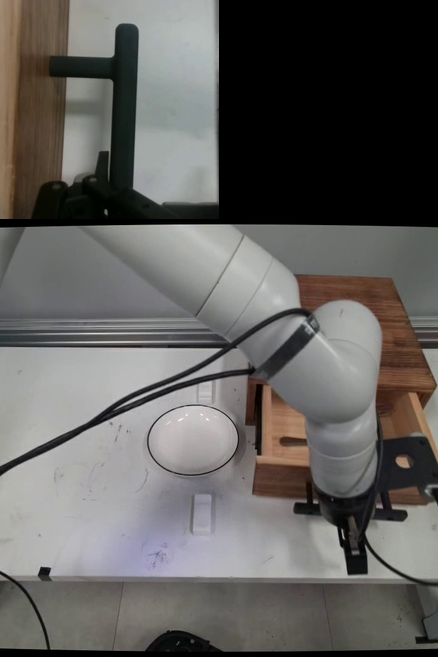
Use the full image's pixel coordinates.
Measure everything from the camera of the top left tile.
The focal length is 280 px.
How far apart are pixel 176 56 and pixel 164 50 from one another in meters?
0.01

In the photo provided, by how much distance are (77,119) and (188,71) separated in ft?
0.36

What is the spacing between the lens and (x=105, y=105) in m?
0.26

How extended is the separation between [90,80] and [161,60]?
0.222 feet

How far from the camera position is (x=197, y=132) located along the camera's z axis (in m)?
0.25

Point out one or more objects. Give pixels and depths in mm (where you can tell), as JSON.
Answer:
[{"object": "black drawer handle", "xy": [125, 113]}, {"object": "short post", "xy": [80, 67], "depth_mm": 151}]

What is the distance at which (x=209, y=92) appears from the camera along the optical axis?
0.820 ft

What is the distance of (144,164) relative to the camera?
9.91 inches

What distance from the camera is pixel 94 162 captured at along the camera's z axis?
254mm

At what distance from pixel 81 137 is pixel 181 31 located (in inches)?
5.26

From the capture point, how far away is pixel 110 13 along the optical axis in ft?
0.84

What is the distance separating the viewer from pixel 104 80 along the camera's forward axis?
25.5 centimetres

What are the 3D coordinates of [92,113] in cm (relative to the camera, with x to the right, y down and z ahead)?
(-1.6, 0.4, 25.5)

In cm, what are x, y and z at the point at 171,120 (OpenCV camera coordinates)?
(5.7, 1.0, 25.1)

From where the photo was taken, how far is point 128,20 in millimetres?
255
